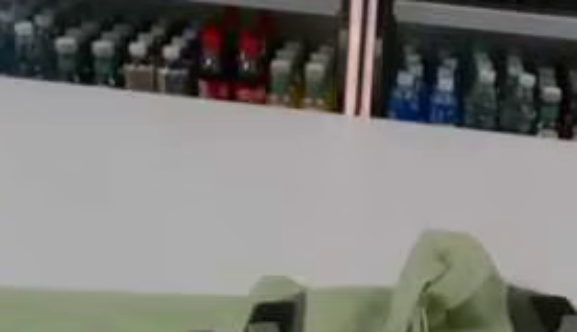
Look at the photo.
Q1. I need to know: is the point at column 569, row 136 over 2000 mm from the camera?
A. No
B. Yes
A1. A. No

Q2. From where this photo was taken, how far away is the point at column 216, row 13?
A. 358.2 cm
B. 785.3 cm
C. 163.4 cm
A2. C. 163.4 cm

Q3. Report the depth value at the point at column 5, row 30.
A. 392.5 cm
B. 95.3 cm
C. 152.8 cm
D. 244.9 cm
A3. C. 152.8 cm

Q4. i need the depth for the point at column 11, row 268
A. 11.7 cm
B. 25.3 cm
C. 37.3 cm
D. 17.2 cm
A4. C. 37.3 cm

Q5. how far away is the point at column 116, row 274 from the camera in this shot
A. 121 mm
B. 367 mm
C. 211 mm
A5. B. 367 mm

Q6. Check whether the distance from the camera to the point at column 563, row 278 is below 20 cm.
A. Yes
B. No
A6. B. No

